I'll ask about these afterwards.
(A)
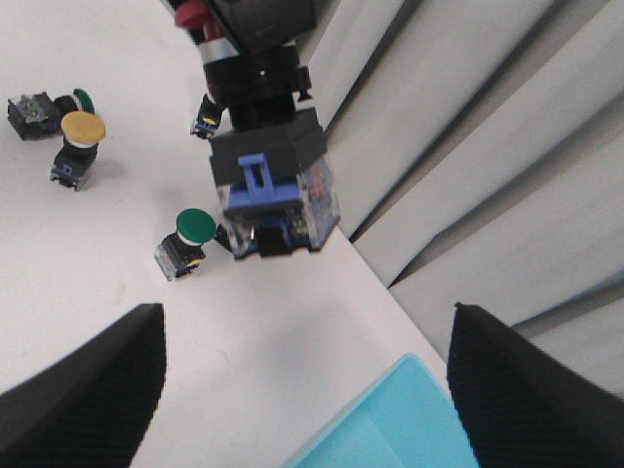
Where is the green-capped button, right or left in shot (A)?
left
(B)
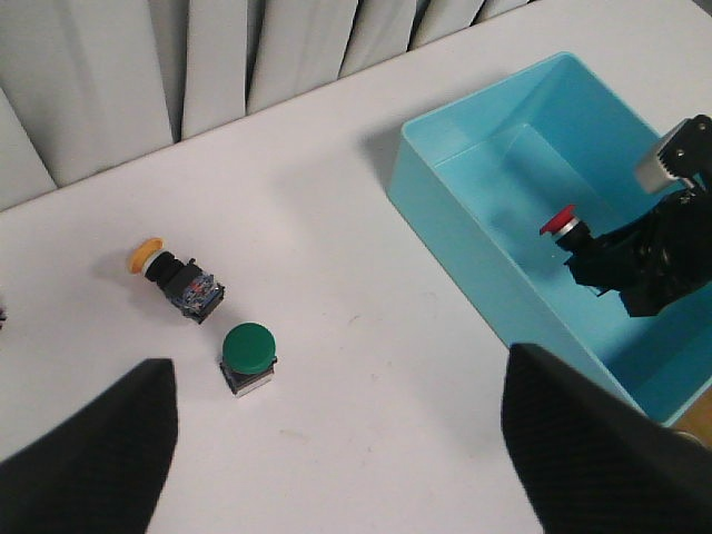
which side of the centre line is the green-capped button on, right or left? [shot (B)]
left
